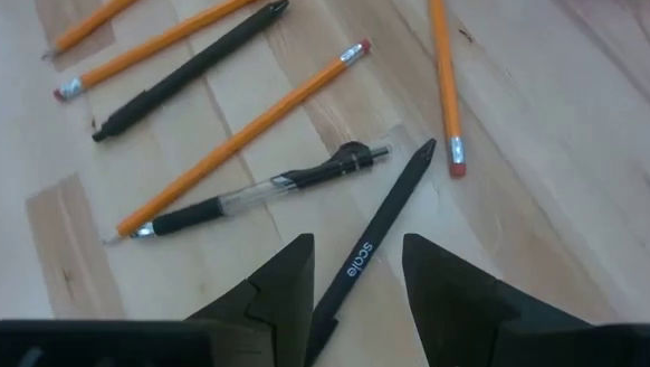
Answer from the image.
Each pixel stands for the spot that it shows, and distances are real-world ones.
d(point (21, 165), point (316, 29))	20.0 cm
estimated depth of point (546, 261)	17.0 cm
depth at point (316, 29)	22.0 cm
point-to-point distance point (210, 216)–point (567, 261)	17.7 cm
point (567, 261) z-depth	16.9 cm
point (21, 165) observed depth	22.3 cm
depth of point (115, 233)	20.3 cm
